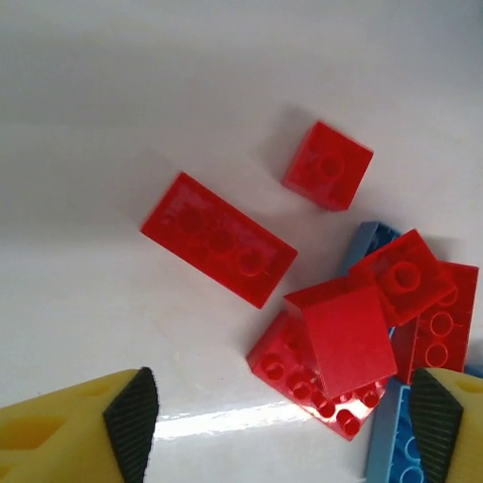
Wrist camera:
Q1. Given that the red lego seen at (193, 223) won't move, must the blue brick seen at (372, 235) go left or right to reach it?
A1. left

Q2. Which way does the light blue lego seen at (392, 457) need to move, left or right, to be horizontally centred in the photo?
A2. left

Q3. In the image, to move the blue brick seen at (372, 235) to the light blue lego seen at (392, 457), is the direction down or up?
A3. down

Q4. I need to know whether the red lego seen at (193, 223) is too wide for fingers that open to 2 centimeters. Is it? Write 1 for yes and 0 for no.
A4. 1

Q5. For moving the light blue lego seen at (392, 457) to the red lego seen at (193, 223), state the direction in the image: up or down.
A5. up

